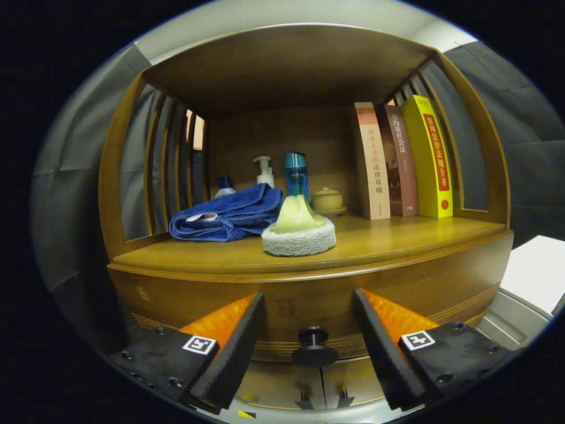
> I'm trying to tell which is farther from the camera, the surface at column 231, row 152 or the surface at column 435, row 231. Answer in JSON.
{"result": "surface at column 231, row 152"}
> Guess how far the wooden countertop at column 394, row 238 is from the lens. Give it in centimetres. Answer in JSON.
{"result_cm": 20.7}
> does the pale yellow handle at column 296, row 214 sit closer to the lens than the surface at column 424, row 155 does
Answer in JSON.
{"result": true}
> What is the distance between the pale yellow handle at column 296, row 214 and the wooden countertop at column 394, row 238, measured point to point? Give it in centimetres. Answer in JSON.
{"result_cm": 12.7}
